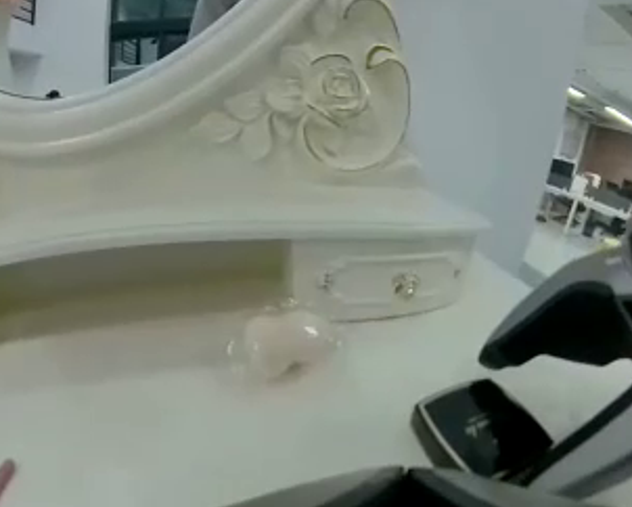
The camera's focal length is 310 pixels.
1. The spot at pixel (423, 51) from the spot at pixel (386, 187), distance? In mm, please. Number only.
173
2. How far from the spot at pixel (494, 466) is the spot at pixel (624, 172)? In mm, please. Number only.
5858
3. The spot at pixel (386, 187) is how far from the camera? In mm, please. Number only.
360
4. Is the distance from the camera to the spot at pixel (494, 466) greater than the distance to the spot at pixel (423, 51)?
no
